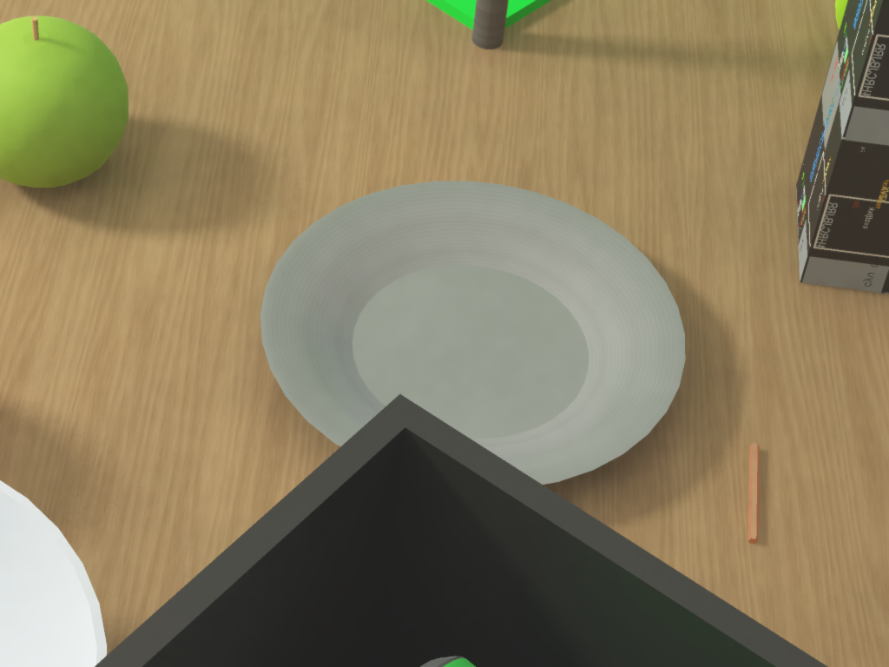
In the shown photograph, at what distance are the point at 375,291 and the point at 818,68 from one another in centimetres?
26.7

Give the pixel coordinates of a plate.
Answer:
(477, 323)

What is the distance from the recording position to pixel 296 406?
760mm

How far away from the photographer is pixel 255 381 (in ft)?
2.595

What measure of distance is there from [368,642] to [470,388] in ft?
0.629

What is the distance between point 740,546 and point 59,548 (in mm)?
258

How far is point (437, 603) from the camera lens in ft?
1.953

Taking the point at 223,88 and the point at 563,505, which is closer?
the point at 563,505

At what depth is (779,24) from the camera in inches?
38.53

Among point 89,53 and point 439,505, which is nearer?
point 439,505

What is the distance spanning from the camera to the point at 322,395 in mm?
771

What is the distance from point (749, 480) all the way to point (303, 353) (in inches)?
7.02

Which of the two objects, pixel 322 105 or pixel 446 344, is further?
pixel 322 105

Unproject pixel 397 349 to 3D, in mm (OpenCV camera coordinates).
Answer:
(-19, 6, 804)

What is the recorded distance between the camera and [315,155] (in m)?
0.886

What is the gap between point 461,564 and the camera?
1.889ft

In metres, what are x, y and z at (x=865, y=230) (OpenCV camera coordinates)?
(0.173, -0.042, 0.830)

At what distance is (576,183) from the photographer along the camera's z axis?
0.887 meters
